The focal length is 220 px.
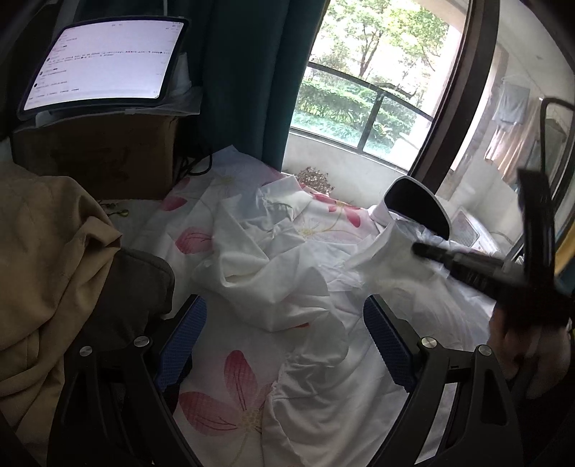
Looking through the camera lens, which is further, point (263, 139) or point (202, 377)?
point (263, 139)

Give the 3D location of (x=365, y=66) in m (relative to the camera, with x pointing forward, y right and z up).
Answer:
(1.324, 0.648, 1.362)

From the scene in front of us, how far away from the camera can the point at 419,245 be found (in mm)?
203

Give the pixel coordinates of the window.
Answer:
(359, 100)

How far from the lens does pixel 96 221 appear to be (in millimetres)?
107

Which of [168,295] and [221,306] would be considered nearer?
[168,295]

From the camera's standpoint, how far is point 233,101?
303 mm

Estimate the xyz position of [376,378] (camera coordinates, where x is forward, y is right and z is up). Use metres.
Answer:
(0.170, 0.089, -0.140)

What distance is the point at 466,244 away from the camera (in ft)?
5.271

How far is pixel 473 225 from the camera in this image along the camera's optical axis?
1.567 meters

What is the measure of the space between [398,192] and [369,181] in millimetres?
1538

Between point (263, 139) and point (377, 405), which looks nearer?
point (377, 405)

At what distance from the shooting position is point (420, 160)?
464 millimetres

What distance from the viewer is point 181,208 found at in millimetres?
251

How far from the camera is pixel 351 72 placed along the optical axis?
4.495 ft

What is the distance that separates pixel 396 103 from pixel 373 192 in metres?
0.857

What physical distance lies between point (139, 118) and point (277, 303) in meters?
0.250

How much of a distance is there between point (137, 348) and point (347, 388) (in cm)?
17.5
